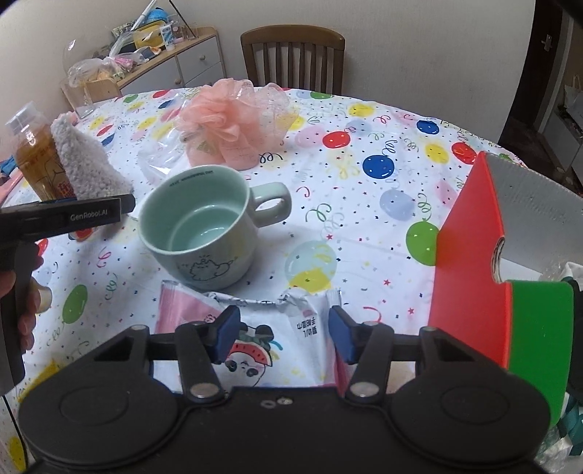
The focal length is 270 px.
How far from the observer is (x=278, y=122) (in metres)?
0.29

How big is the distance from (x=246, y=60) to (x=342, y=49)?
1.380ft

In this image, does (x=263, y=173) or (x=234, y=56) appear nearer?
(x=263, y=173)

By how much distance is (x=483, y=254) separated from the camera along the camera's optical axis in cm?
12.4

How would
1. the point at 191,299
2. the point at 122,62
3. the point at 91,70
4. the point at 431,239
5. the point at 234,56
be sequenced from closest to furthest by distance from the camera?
the point at 191,299 < the point at 431,239 < the point at 91,70 < the point at 122,62 < the point at 234,56

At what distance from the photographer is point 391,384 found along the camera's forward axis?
0.543 feet

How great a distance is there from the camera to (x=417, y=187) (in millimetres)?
269

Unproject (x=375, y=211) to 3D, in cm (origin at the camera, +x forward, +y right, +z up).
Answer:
(25.4, 8.7, 3.7)

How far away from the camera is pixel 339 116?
0.36 metres

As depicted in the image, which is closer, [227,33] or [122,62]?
[122,62]

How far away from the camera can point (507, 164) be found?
0.14 metres

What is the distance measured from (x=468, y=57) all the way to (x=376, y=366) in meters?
1.11

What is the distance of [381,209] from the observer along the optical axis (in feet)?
0.84

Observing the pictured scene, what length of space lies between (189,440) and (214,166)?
0.625 feet

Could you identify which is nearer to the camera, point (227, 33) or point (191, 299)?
point (191, 299)

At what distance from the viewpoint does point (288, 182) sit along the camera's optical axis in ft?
0.93

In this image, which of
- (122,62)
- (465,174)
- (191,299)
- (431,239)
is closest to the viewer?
(191,299)

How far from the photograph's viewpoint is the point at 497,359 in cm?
7.9

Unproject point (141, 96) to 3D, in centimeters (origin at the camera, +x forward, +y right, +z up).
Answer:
(51.4, -35.2, 36.9)

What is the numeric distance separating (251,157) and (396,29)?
87.6 centimetres

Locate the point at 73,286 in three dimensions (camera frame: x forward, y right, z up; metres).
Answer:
(0.231, -0.236, -0.041)

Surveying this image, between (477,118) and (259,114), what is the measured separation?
104.1cm

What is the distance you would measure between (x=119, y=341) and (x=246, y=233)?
114 mm
